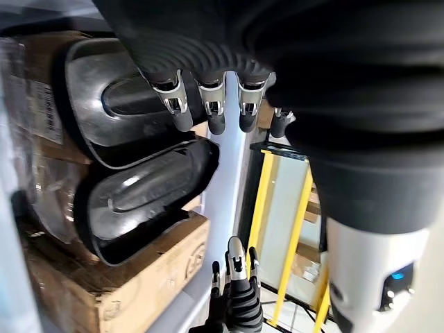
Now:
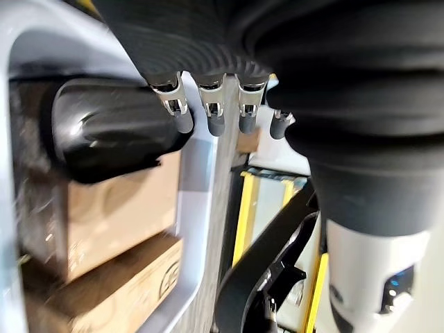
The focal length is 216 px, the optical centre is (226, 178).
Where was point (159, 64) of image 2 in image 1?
on the gripper
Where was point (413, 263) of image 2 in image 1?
on the gripper
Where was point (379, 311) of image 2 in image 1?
on the gripper
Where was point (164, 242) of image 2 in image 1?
[192, 221]
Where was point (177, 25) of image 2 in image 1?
on the gripper
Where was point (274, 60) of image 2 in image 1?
on the gripper
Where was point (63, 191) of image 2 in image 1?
[79, 168]
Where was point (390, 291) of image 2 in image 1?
on the gripper
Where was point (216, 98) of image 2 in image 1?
on the gripper
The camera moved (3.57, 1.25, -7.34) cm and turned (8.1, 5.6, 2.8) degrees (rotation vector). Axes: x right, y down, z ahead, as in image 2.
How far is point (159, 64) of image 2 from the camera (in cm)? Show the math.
In image 1: it moves with the camera, so can't triangulate
Depth by eye ≈ 8.9 cm
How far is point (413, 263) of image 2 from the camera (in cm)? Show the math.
In image 1: it moves with the camera, so can't triangulate
Depth by eye ≈ 6.3 cm
